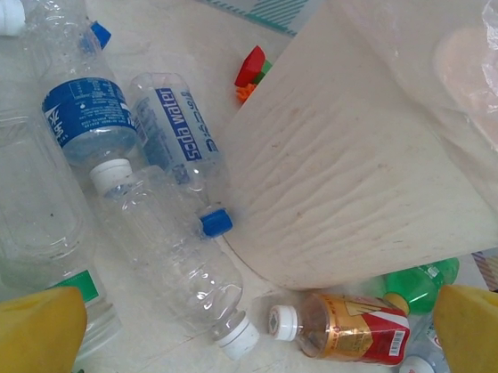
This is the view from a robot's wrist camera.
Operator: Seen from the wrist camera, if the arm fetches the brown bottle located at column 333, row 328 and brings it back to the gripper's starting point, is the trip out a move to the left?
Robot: no
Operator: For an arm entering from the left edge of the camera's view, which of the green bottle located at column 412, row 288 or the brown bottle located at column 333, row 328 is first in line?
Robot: the brown bottle
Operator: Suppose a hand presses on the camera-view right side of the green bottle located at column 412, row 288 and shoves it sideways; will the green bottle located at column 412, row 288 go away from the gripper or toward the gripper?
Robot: toward the gripper
